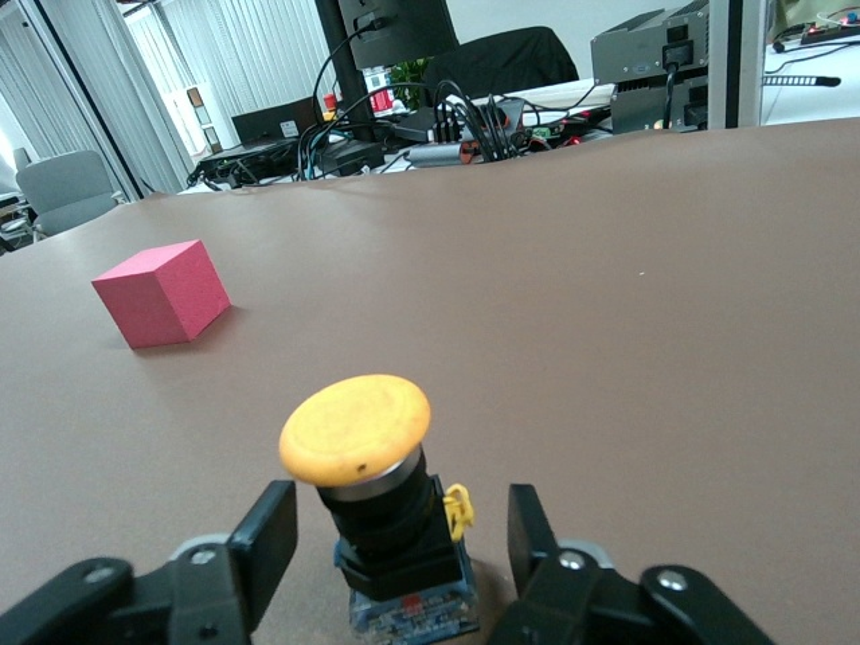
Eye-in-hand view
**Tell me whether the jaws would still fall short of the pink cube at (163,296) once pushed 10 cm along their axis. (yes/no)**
yes

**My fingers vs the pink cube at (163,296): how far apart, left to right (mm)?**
183 mm left

